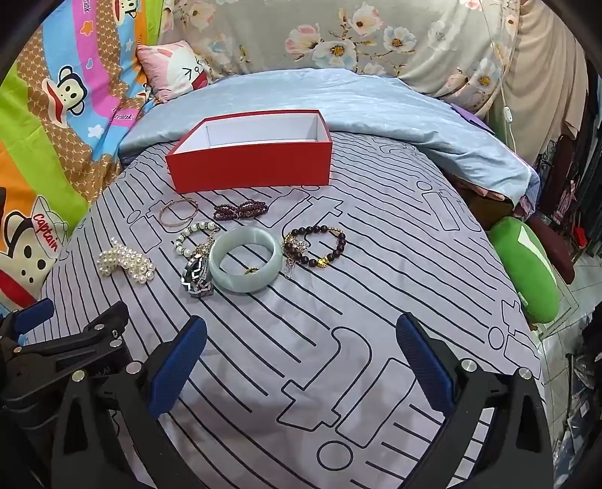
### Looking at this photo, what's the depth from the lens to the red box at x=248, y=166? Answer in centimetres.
28.8

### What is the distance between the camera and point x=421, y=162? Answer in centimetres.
38.5

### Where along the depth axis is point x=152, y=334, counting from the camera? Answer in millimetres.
175

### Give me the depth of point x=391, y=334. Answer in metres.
0.181

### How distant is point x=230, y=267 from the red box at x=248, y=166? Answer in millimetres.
142

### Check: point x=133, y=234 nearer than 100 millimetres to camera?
No

